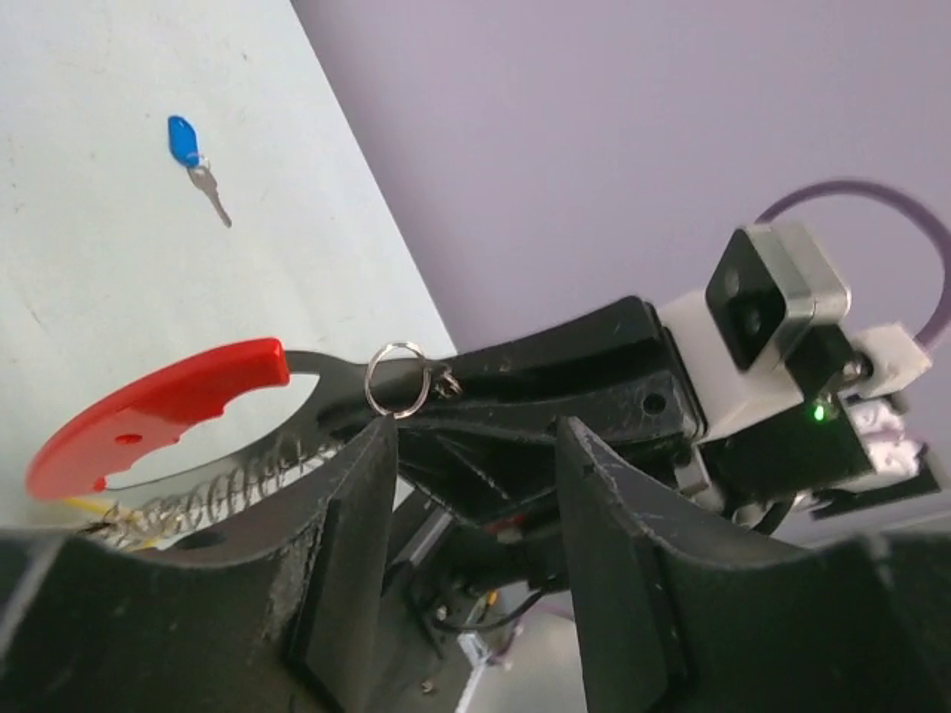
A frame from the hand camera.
Is there more horizontal room between the bare silver key shaft and the left edge of the photo than between it and the right edge?
Answer:
no
Which way, right or left, should you tell someone standing in front of the camera and facing it to turn so the blue key at pixel [183, 140] is straight ahead?
Answer:
right
Suppose the picture is rotated 180 degrees. Which side of the gripper would the bare silver key shaft then be on, right or left?
Answer:
right
